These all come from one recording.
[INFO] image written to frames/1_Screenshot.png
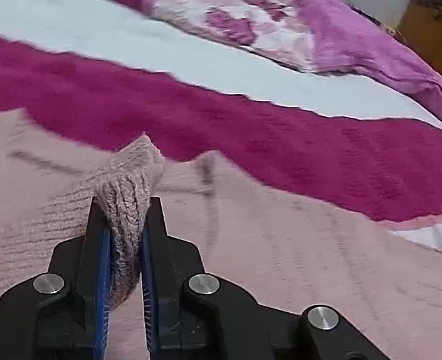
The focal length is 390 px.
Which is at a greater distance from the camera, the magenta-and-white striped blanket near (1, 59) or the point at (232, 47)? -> The point at (232, 47)
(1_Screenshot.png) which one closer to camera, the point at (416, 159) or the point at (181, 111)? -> The point at (181, 111)
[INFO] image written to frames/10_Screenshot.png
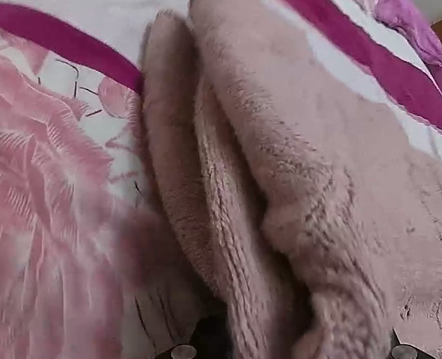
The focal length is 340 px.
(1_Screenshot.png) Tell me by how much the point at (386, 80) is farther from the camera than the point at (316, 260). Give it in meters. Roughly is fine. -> Around 0.34 metres
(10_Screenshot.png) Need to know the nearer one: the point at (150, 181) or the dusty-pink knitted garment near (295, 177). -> The dusty-pink knitted garment near (295, 177)
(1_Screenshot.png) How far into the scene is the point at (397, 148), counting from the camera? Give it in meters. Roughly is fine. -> Around 0.47 metres
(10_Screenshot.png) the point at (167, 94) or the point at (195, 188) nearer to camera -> The point at (195, 188)
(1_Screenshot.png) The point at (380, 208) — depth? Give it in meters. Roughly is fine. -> Around 0.38 metres
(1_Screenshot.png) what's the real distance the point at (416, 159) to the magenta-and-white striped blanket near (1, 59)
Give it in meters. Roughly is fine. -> Around 0.49 metres
